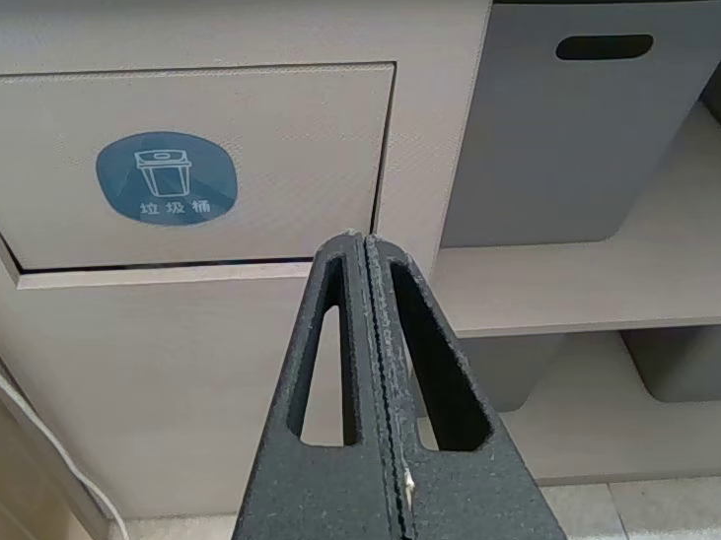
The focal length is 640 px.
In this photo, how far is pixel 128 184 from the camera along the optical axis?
1.517 feet

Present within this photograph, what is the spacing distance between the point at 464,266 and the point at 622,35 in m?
0.276

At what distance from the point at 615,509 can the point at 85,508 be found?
77.7cm

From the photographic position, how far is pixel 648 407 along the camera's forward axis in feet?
3.590

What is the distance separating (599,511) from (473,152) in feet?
2.185

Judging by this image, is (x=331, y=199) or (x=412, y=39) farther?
(x=331, y=199)

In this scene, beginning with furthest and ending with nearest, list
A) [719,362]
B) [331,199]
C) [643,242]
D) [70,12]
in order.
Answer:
[719,362] → [643,242] → [331,199] → [70,12]

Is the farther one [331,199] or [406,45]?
[331,199]

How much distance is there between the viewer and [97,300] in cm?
54.5

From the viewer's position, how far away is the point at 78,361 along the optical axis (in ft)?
2.008

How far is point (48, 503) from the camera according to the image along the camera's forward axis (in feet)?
2.491

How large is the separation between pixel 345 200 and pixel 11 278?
0.283 metres

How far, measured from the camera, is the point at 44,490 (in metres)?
0.734

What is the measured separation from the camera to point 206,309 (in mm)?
576

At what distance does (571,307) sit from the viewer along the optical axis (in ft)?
2.302

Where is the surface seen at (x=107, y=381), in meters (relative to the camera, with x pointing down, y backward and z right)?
(0.115, -0.646, -0.262)

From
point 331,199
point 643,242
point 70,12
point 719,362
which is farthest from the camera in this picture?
point 719,362

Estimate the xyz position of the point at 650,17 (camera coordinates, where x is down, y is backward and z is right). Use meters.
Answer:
(-0.197, -0.525, 0.224)

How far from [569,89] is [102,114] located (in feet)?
1.265

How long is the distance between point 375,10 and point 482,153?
27.2 centimetres

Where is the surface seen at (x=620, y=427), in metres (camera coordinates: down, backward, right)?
(0.252, -1.068, 0.413)

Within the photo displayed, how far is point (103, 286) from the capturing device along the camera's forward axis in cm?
53.3

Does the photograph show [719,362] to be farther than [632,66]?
Yes
